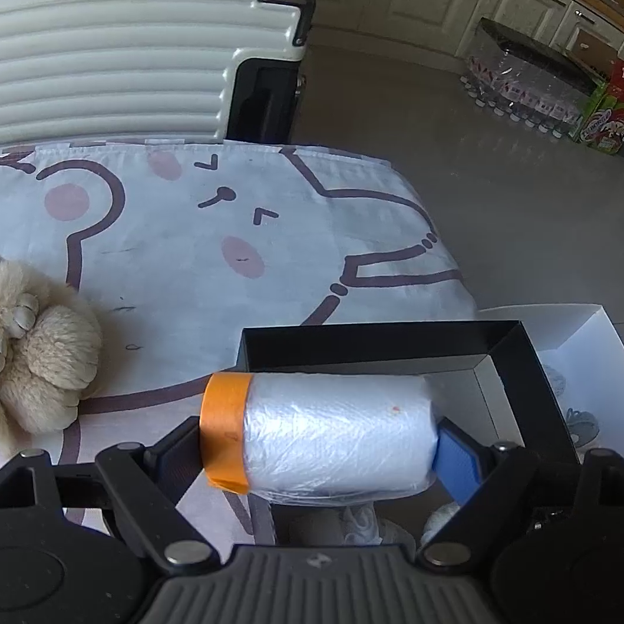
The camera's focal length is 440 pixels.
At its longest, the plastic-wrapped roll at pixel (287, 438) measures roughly 73 mm.
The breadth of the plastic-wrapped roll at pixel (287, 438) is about 43 mm.
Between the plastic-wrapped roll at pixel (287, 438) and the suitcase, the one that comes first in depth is the plastic-wrapped roll.
